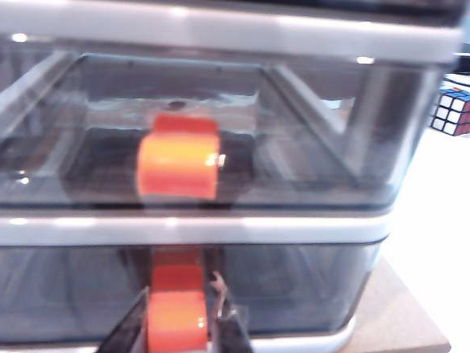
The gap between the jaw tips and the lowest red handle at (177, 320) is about 0.004 m.
